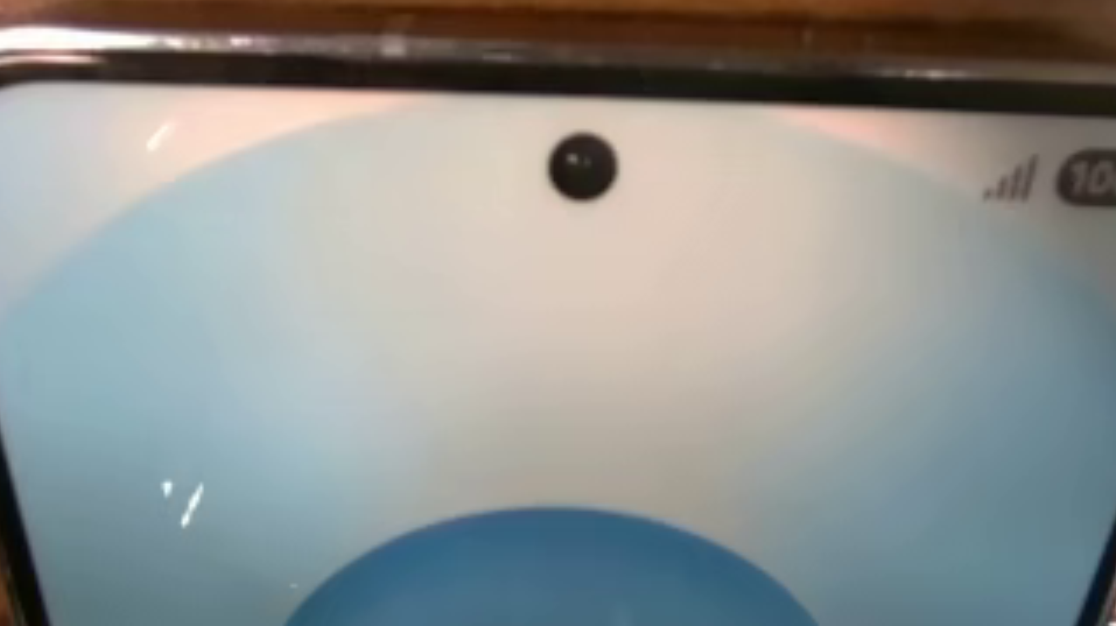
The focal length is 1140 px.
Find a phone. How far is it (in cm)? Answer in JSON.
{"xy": [575, 393], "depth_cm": 6.6}
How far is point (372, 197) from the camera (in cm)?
6.0
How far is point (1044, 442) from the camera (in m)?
0.069
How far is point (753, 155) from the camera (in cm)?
5.9
